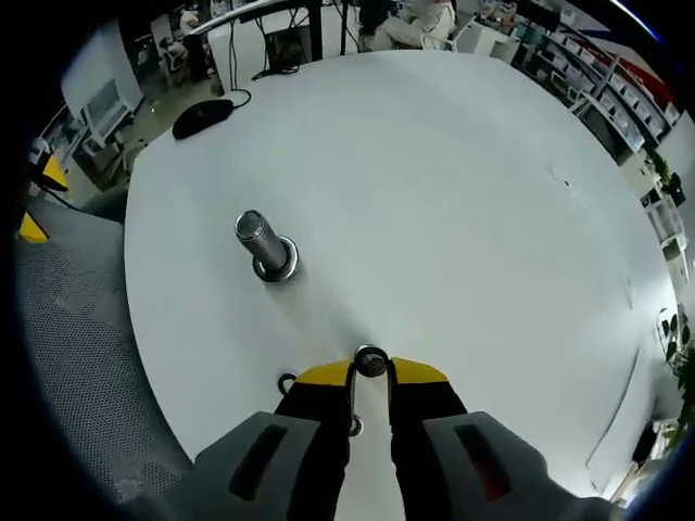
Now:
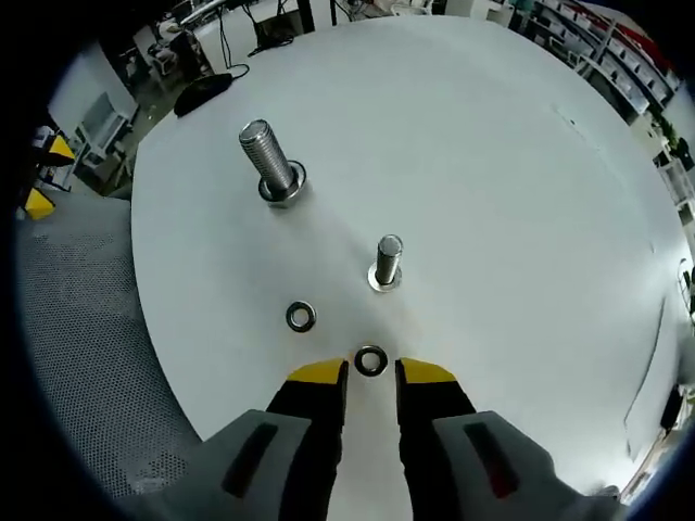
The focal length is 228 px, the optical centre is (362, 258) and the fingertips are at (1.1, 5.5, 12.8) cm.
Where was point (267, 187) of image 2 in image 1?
[262, 266]
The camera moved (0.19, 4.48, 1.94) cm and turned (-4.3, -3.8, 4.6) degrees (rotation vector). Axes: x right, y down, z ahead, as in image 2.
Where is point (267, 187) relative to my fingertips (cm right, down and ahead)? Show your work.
Match in image 1: (262, 266)
Lens distortion: too large to triangulate
Depth: about 13.6 cm
Right of the camera: about -6.2 cm
Down from the camera: about -4.7 cm
Offset = (right, down, depth) - fingertips = (-6.2, -4.7, 13.6) - (1.1, 5.5, 12.8) = (-7.3, -10.2, 0.8) cm
Between the fingers? no
